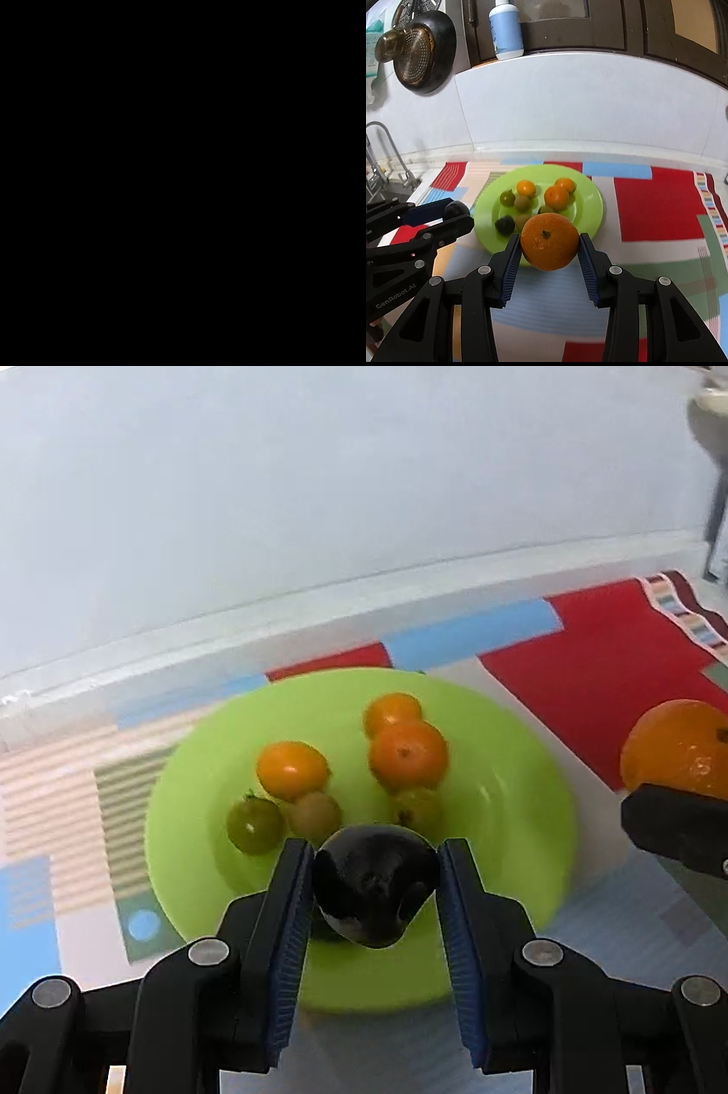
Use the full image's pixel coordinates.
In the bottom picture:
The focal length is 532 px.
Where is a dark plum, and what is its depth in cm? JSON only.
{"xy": [376, 886], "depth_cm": 10.5}
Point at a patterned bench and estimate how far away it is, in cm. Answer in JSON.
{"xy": [623, 668], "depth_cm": 37.9}
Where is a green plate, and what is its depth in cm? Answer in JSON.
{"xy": [518, 824], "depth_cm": 25.8}
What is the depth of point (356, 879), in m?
0.106
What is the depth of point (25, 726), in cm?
28.7
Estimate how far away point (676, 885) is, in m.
0.238
